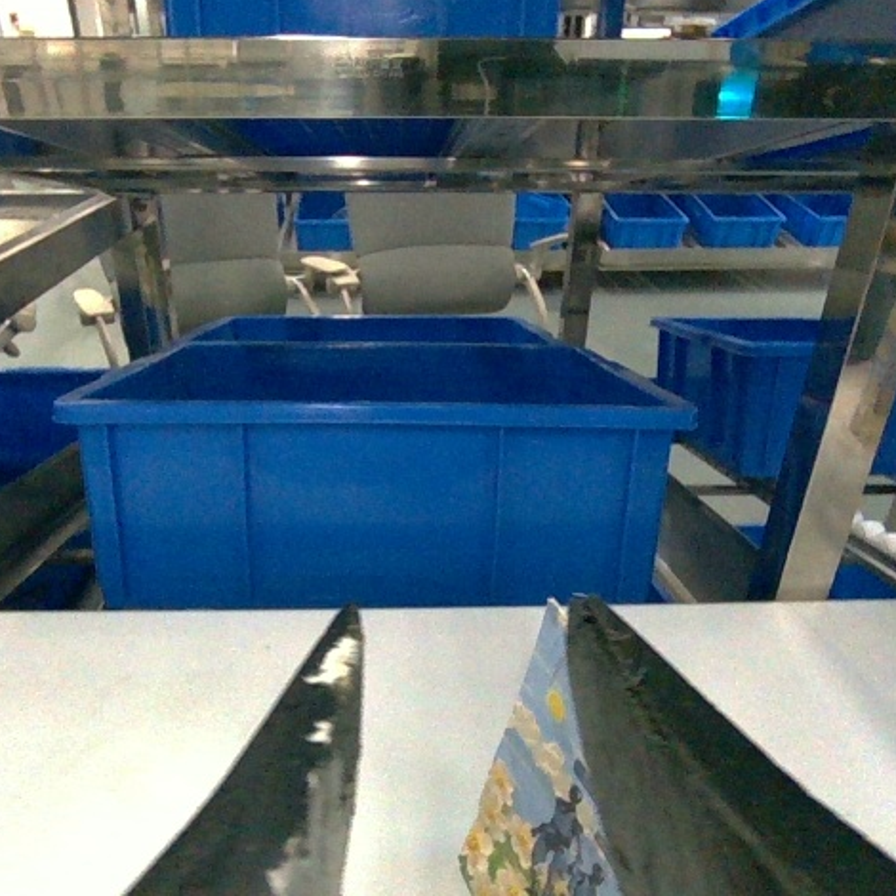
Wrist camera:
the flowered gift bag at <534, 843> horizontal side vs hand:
right
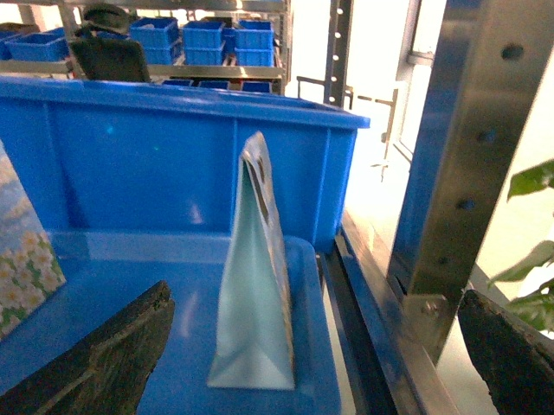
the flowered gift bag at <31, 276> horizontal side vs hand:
left
